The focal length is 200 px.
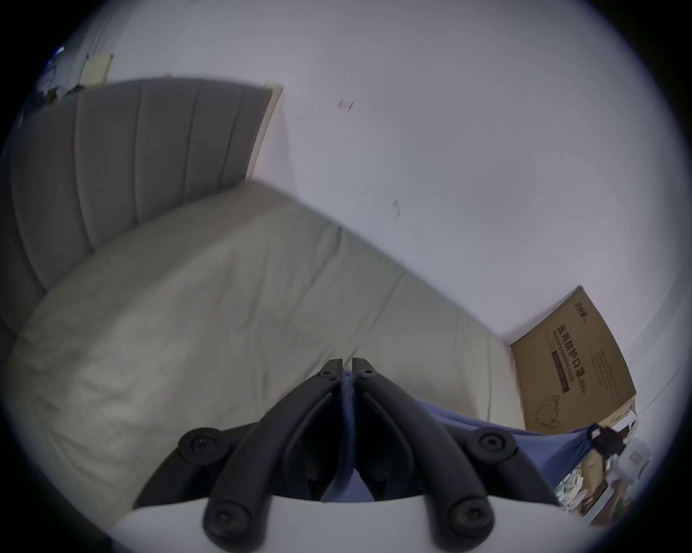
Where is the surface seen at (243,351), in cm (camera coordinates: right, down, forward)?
(-17.5, 12.5, 30.6)

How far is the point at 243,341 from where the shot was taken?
12.53 inches

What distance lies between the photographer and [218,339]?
297 millimetres

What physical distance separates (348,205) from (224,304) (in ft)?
1.79

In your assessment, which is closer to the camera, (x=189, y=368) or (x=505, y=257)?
(x=189, y=368)

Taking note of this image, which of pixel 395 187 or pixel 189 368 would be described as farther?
pixel 395 187

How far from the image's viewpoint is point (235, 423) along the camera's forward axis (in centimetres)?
22.2

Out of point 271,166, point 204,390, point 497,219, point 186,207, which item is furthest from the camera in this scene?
point 271,166

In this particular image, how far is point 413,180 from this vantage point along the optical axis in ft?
2.00

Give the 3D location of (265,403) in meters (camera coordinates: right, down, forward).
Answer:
(-0.126, 0.197, 0.266)

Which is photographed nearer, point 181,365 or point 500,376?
point 181,365

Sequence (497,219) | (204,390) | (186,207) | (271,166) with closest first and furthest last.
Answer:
(204,390), (186,207), (497,219), (271,166)

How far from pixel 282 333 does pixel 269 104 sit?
2.496ft

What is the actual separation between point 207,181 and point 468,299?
1.09 metres

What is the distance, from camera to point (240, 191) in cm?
62.6

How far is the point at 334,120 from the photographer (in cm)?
55.9

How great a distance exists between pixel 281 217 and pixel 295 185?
0.19 metres

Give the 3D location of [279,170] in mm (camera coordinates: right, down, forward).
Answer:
(-262, -419, 703)

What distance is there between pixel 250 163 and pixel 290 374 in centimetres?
77.0

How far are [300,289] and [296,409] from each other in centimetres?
40.8

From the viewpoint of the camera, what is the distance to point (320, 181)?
694 mm

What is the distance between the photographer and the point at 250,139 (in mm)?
577

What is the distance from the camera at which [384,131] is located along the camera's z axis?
0.54 m
